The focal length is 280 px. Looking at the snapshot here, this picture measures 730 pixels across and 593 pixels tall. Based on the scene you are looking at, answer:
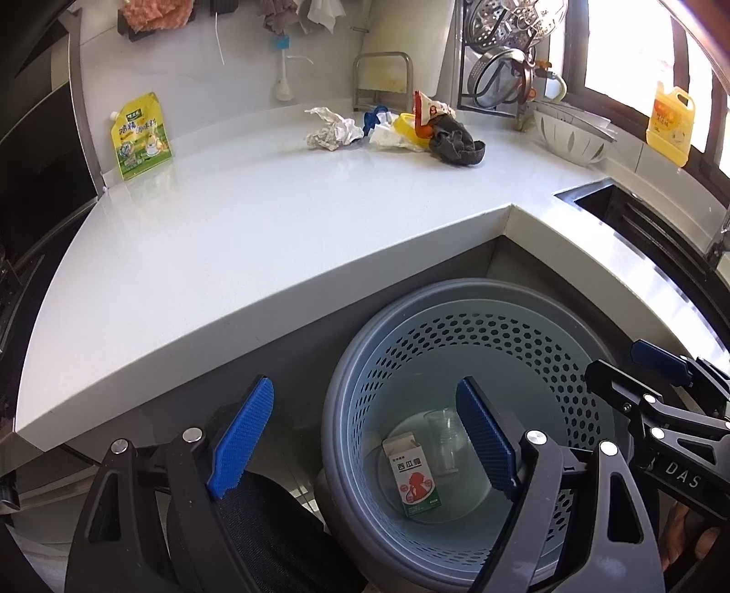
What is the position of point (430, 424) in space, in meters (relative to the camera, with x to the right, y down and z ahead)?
(0.101, 0.184, 0.395)

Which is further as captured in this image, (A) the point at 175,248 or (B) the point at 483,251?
(B) the point at 483,251

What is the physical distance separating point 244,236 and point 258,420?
140 millimetres

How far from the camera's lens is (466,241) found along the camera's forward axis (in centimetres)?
22.4

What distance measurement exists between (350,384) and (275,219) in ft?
0.445

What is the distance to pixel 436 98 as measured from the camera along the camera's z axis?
494mm

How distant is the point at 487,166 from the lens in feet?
1.005

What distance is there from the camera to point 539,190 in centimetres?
26.5

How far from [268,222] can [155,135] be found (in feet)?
1.663

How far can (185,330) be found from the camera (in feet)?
0.417

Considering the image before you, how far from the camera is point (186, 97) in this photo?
15.07 inches

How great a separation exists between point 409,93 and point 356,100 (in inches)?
8.50

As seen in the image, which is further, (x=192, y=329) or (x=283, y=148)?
(x=283, y=148)

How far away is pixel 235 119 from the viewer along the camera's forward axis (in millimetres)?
485

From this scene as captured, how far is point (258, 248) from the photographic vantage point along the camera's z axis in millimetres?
175

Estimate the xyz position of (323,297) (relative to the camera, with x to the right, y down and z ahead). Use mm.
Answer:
(-26, -5, 170)

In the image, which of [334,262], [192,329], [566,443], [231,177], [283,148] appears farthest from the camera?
[283,148]
